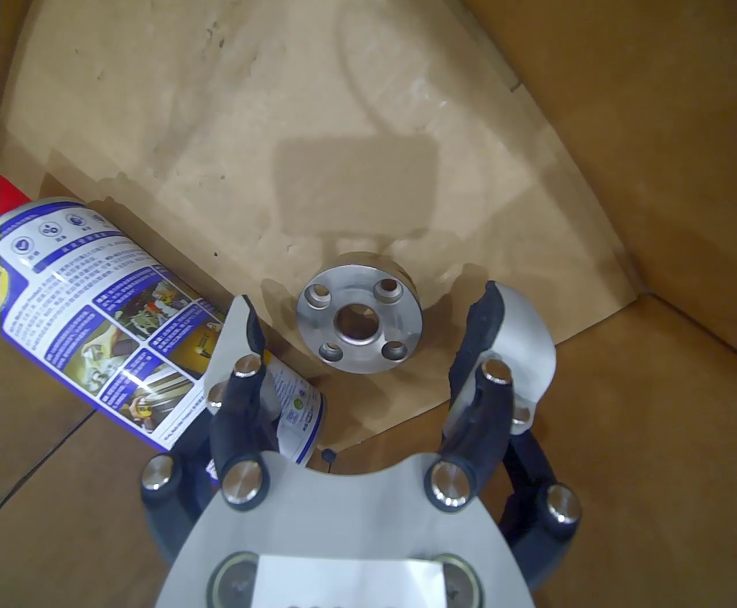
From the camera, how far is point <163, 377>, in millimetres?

The camera is 103mm from point <163, 377>.

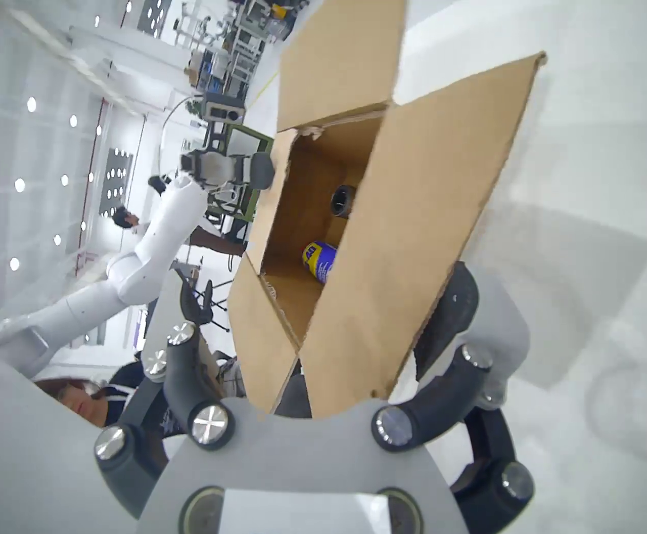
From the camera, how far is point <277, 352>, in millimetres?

The camera is 274mm from point <277, 352>.

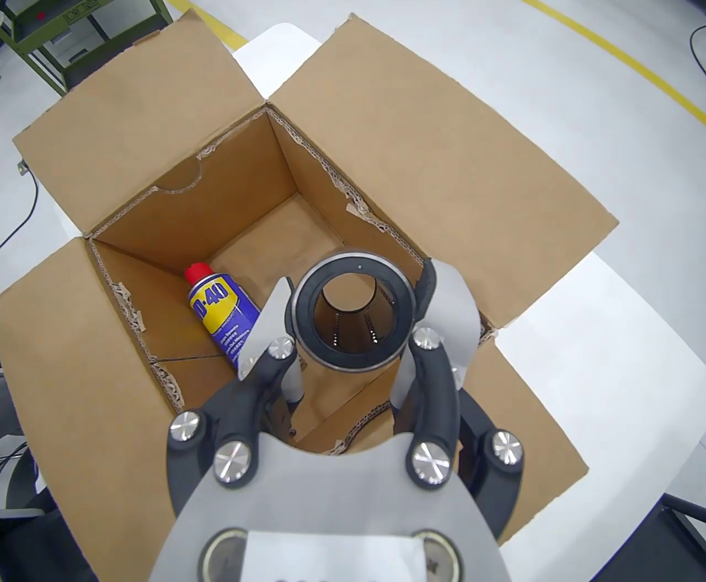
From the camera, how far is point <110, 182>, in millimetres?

The camera is 246mm from point <110, 182>.

